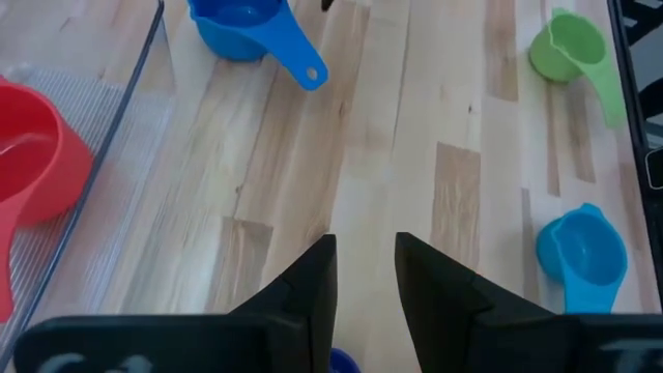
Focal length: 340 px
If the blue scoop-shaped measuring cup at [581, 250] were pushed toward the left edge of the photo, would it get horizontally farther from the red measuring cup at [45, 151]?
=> no
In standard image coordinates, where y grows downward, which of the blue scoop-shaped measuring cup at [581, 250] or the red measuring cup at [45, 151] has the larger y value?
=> the blue scoop-shaped measuring cup
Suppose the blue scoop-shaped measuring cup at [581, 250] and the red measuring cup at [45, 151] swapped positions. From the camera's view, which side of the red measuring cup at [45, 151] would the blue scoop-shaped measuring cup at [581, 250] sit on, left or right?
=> left
